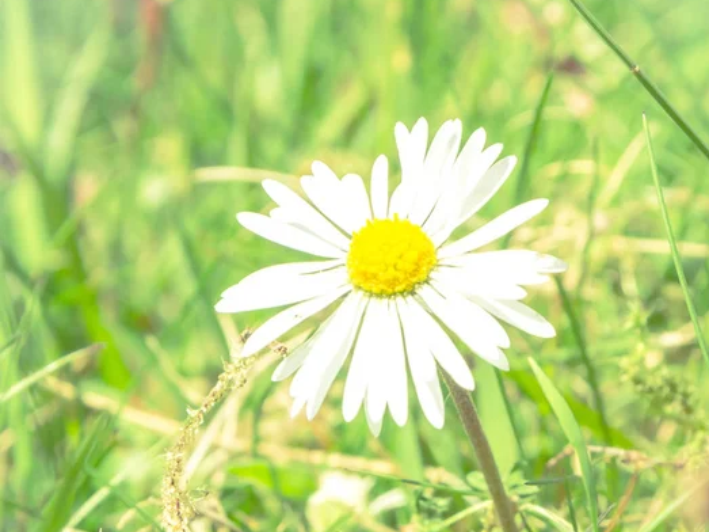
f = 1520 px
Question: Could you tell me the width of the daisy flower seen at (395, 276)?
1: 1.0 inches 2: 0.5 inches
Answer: 1: 1.0 inches

